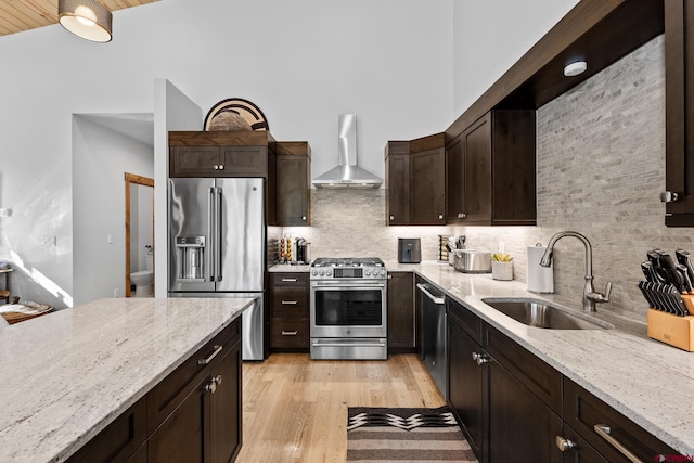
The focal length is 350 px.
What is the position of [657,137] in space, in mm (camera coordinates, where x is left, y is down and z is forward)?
(-1369, -416, 1532)

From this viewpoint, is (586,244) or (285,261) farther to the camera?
(285,261)

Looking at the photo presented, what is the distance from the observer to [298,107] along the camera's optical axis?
14.5 feet

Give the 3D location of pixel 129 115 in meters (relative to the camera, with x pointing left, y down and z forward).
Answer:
(2.82, -1.51, 4.52)

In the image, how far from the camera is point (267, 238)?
3.64 m

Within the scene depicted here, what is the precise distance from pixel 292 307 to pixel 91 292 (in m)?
3.20

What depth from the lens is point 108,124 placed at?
4918 millimetres

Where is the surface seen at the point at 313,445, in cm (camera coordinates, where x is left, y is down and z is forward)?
(21, 135, 219)

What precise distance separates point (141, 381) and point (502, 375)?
1460mm

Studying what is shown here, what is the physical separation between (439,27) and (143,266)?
22.4 feet

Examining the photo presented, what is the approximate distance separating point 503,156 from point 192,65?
13.1ft

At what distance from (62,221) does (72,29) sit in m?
3.52

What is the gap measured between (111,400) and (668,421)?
1265mm

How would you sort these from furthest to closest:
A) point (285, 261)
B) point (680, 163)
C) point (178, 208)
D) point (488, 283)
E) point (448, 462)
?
1. point (285, 261)
2. point (178, 208)
3. point (488, 283)
4. point (448, 462)
5. point (680, 163)

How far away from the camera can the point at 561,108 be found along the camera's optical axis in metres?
2.29

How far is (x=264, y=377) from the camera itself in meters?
3.19

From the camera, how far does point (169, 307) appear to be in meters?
1.85

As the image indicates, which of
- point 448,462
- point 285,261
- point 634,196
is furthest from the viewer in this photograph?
point 285,261

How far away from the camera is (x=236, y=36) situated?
14.5 feet

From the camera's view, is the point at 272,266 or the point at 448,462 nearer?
the point at 448,462

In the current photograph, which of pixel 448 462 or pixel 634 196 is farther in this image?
pixel 448 462

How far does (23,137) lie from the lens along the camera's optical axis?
4484 millimetres

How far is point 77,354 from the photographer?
3.72ft
